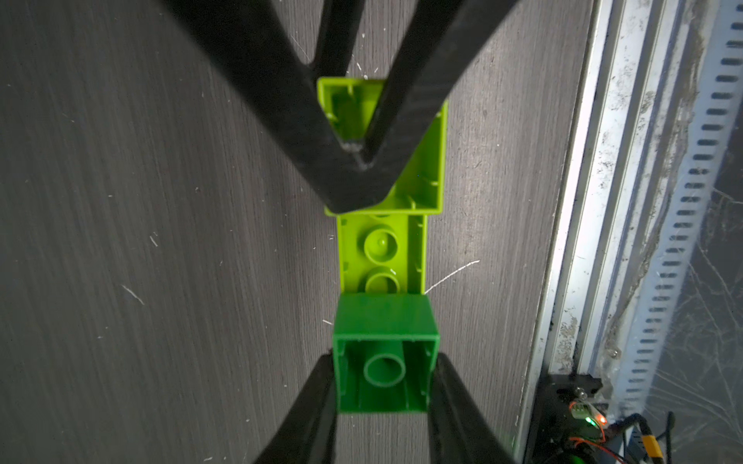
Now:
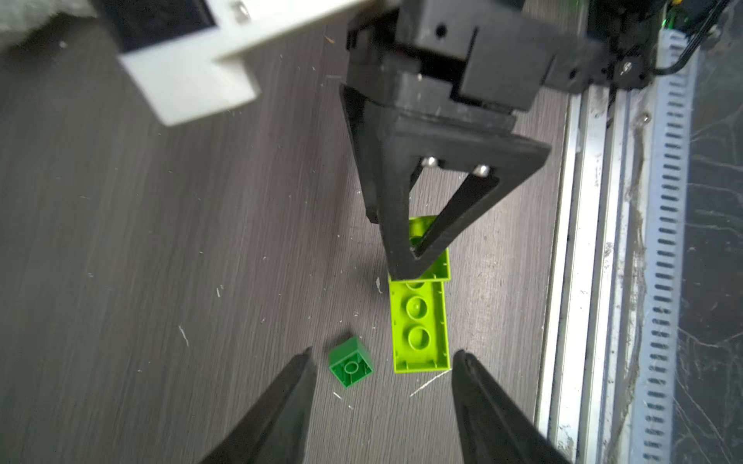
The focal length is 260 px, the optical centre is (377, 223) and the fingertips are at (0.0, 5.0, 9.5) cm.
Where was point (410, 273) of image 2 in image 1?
[363, 197]
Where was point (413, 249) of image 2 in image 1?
[357, 147]
